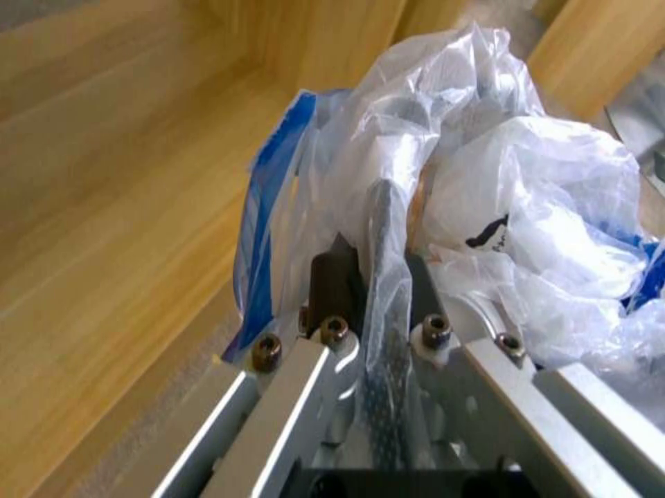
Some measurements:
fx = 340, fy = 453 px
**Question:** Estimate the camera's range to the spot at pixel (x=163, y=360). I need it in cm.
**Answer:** 37.5

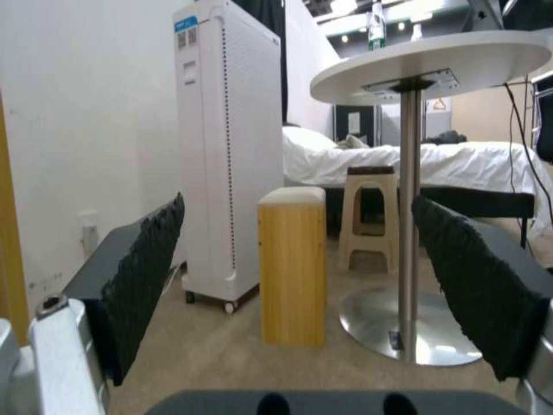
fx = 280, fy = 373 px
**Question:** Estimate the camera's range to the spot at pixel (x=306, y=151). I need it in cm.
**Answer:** 226.9

